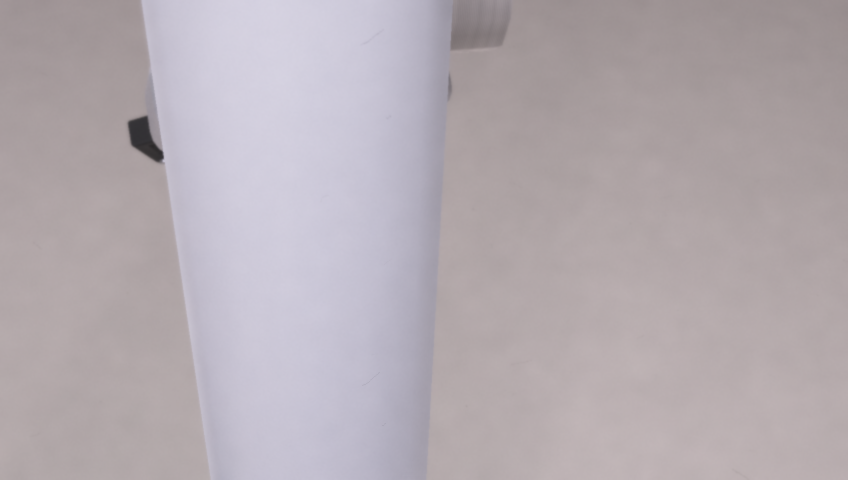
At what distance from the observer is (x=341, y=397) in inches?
10.28

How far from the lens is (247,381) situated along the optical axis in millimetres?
259

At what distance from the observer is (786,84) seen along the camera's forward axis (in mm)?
1374

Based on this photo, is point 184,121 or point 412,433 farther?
point 412,433

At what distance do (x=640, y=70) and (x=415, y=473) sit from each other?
1.177m

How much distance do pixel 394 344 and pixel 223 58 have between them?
84 millimetres

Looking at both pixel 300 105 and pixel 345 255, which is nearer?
pixel 300 105

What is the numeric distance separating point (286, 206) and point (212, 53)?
3.4cm

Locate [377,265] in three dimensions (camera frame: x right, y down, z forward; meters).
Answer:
(-0.010, 0.005, 0.239)

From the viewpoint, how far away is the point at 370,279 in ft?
0.787

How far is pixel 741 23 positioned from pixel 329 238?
1447mm

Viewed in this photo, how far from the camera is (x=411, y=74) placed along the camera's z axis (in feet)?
0.702

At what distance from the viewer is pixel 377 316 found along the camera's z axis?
0.249m

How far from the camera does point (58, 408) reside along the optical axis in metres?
0.829

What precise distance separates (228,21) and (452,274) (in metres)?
0.798

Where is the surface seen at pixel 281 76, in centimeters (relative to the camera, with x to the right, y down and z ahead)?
(-2.5, -2.8, 20.3)

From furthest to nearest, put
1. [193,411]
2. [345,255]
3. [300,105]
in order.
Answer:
[193,411] > [345,255] > [300,105]

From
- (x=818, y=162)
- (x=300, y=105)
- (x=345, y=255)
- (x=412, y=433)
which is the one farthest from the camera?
(x=818, y=162)

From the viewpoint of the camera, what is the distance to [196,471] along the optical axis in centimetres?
76.7

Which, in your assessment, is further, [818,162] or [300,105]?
[818,162]

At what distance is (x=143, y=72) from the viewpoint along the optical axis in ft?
4.684

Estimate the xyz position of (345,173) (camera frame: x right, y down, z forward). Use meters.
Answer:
(-0.015, -0.013, 0.219)

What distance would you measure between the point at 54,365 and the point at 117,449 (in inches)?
4.82
